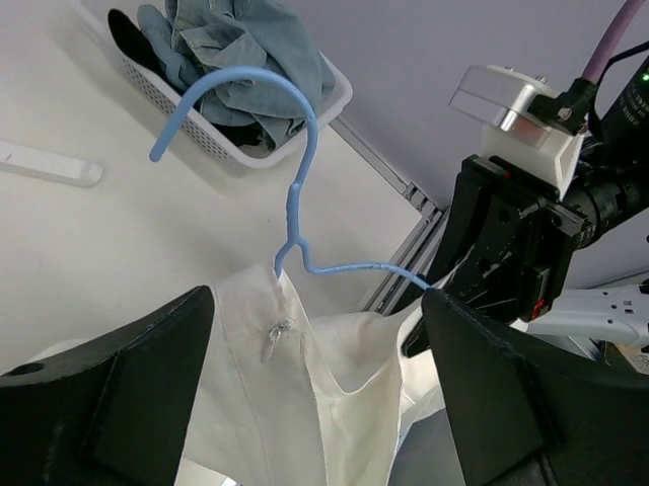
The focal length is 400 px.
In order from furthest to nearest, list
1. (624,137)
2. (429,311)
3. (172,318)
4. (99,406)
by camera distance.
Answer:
1. (624,137)
2. (429,311)
3. (172,318)
4. (99,406)

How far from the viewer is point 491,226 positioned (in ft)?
0.734

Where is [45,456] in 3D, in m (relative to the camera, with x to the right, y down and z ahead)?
(-0.045, 0.034, 0.063)

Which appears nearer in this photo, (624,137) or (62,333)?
(624,137)

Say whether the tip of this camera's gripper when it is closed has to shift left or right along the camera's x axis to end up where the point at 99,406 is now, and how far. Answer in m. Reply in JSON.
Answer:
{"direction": "left", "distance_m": 0.041}

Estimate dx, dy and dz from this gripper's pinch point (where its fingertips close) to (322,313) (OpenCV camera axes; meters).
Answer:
(-0.003, 0.080, 0.436)

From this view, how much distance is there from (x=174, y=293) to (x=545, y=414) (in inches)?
19.59

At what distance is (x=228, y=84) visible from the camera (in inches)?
19.98

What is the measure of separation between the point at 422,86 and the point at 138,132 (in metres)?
0.471

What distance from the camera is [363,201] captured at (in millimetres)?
701

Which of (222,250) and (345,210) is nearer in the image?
(222,250)

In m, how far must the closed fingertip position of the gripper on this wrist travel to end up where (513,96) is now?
0.131

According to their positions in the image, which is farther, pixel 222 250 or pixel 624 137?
pixel 222 250

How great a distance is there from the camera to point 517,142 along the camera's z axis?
21.1 centimetres

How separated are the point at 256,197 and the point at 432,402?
418mm

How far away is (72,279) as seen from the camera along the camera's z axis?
465 mm

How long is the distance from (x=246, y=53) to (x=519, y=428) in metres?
0.490

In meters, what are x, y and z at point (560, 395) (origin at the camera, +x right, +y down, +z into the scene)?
(0.040, 0.025, 0.066)

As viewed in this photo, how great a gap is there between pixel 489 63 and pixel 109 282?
0.624m

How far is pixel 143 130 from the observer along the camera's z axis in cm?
57.7

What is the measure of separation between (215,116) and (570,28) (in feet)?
1.611

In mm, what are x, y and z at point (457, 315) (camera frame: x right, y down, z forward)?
(39, 20, 116)

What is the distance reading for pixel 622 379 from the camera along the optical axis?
6.5 centimetres

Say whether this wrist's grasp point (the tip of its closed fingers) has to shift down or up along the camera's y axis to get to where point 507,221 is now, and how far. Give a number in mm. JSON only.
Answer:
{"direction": "up", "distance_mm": 33}

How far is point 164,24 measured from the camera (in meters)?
0.530

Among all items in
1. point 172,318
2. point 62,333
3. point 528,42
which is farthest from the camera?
point 528,42

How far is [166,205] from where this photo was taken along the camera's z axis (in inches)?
21.61
